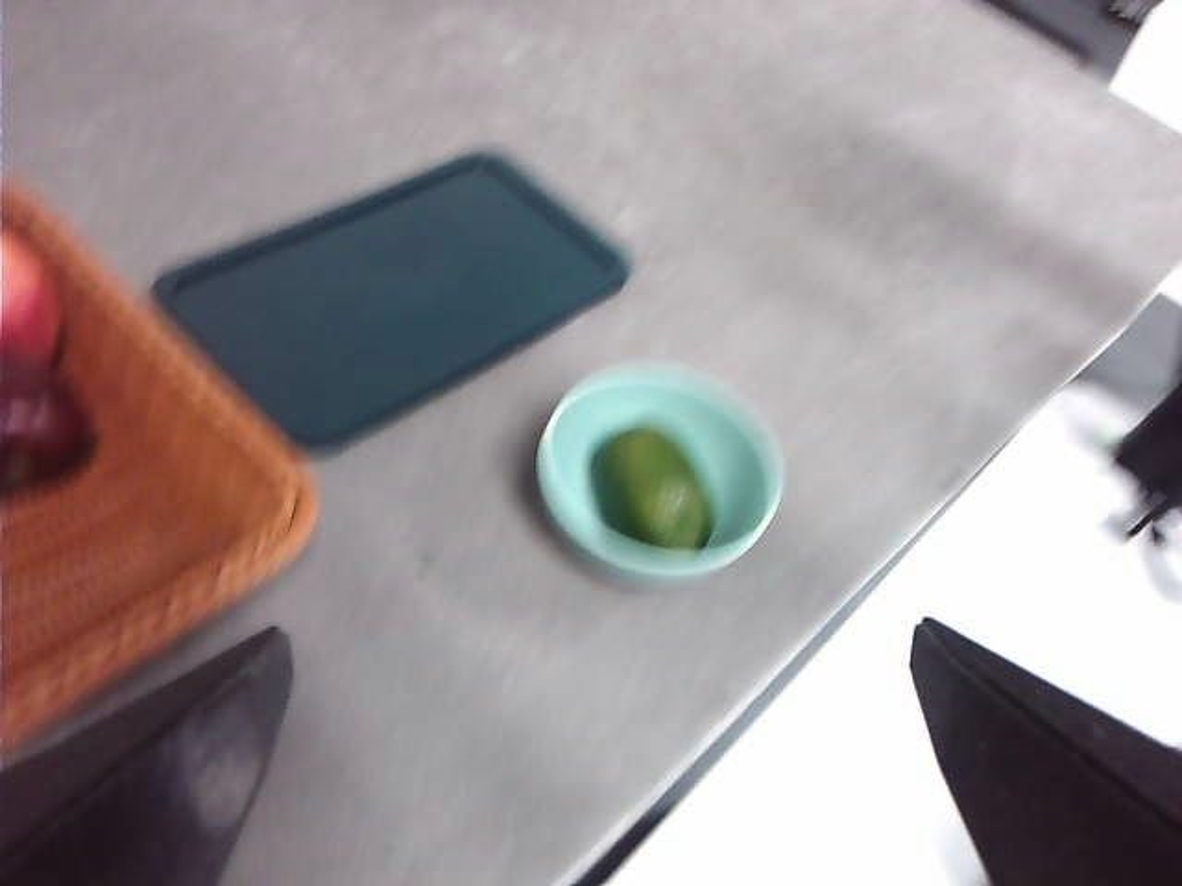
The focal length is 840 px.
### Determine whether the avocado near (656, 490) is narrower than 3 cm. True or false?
false

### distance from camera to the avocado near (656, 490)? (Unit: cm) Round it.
43

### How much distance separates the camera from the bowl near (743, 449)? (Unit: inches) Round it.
18

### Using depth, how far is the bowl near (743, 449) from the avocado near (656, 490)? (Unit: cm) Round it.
6

